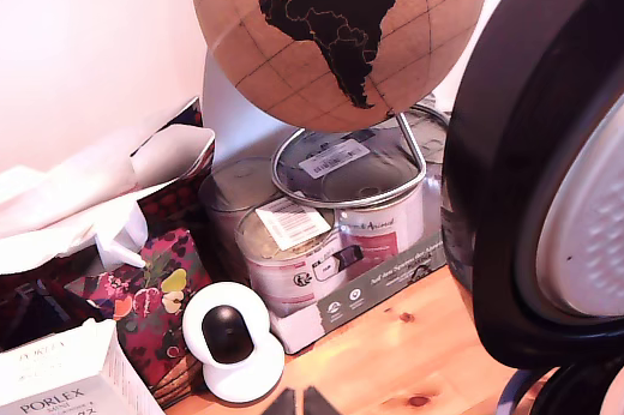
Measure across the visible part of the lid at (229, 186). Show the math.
Physical size ≈ 7.6 cm
Endpoints: (200, 193), (270, 178)
Apparent size = √((270 − 200)² + (193 − 178)²) = 72 px
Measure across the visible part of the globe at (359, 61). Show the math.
Physical size ≈ 18.9 cm
Endpoints: (217, 61), (455, 61)
Apparent size = 455 − 217 = 238 px
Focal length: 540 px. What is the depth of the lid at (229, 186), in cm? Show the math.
Distance from the camera = focal length × physical size ÷ apparent size = 540 × 7.6 ÷ 72 = 57.0 cm
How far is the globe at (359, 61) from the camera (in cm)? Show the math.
Distance from the camera = focal length × physical size ÷ apparent size = 540 × 18.9 ÷ 238 = 42.9 cm
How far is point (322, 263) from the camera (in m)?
0.52
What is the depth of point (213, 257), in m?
0.60
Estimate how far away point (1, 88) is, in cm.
51.6
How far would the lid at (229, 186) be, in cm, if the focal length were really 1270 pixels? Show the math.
Distance from the camera = focal length × physical size ÷ apparent size = 1270 × 7.6 ÷ 72 = 134.1 cm
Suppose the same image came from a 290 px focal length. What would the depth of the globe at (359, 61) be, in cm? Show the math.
Distance from the camera = focal length × physical size ÷ apparent size = 290 × 18.9 ÷ 238 = 23.0 cm
